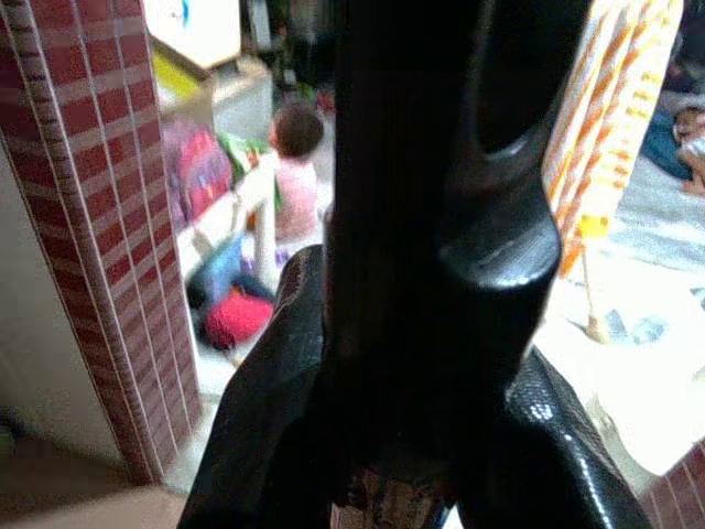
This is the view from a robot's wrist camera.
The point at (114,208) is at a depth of 21.0 in.
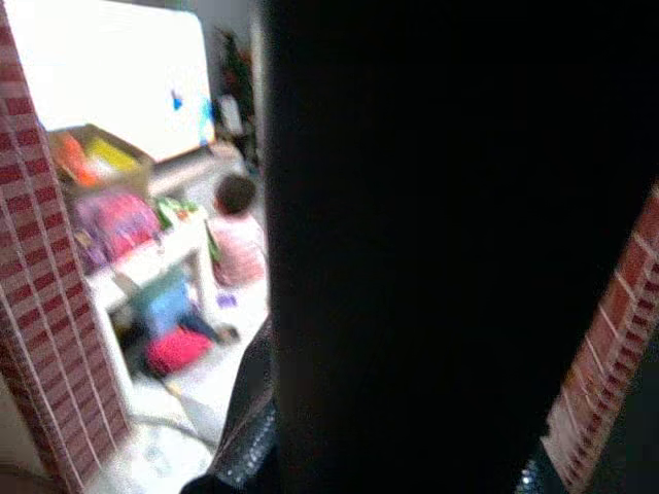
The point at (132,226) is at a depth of 38.4 in.
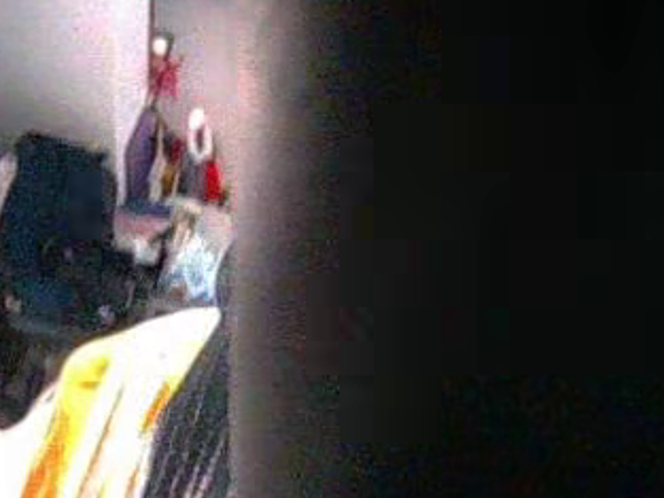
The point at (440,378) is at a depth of 2.6 in.
